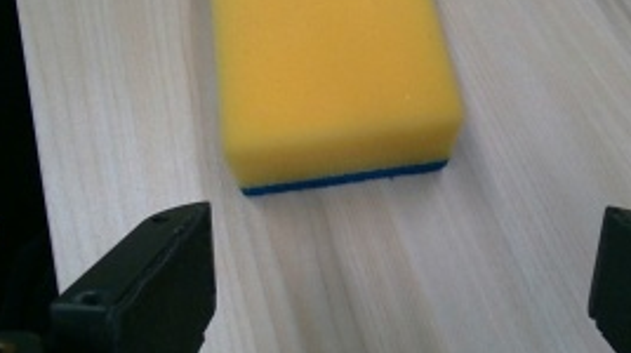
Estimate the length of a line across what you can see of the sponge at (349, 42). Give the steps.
Actual size ≈ 6.8 cm
Endpoints: (217, 53), (443, 36)
Size in pixels = sqrt((443 - 217)^2 + (53 - 36)^2) = 227 px
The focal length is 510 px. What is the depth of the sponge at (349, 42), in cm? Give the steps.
Distance = focal length * actual size / size in pixels = 510 * 6.8 / 227 = 15.3 cm
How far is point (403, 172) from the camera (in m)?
0.17
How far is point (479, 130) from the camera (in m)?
0.18
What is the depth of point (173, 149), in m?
0.18
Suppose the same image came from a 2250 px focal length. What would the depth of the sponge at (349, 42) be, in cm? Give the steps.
Distance = focal length * actual size / size in pixels = 2250 * 6.8 / 227 = 67.4 cm
